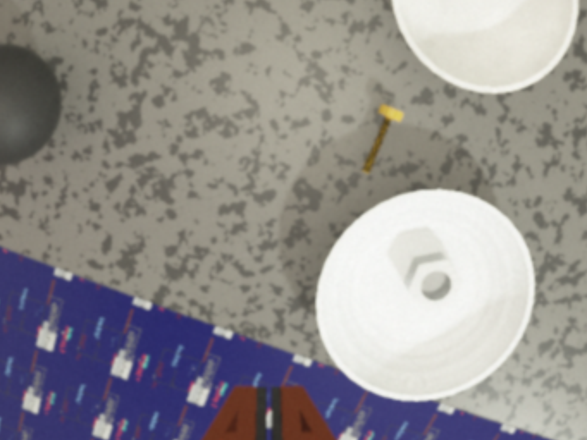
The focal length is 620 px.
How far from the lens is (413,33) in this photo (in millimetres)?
344

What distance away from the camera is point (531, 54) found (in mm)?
353

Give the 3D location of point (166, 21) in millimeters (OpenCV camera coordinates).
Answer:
(-75, -121, 355)

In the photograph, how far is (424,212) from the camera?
14.86 inches

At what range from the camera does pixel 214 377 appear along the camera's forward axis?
55.86 inches

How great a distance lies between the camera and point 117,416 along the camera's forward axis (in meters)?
1.440

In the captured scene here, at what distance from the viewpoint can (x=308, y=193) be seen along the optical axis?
38.4cm

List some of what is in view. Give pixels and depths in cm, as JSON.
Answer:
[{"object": "ball", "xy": [2, 105], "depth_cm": 29.6}, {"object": "bowl", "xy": [396, 323], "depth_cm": 40.4}, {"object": "nut", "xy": [443, 291], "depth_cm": 39.1}, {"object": "bolt", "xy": [381, 134], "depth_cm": 36.7}]

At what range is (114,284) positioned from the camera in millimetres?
395

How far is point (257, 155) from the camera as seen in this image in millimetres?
377
